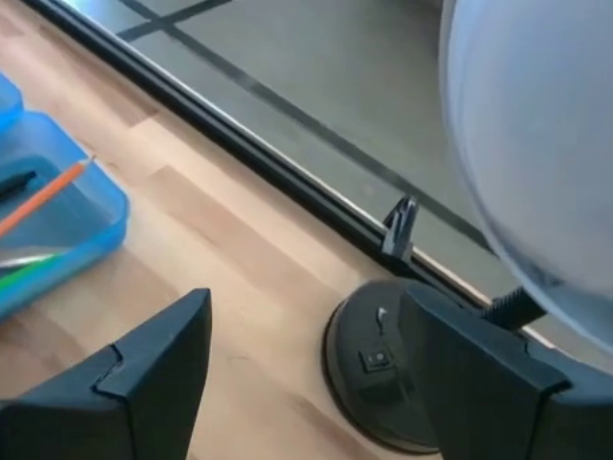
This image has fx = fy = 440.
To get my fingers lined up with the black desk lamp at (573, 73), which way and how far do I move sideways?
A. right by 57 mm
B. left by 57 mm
A
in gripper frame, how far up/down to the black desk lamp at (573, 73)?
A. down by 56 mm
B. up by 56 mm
B
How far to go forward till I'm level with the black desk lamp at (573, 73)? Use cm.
0.9 cm
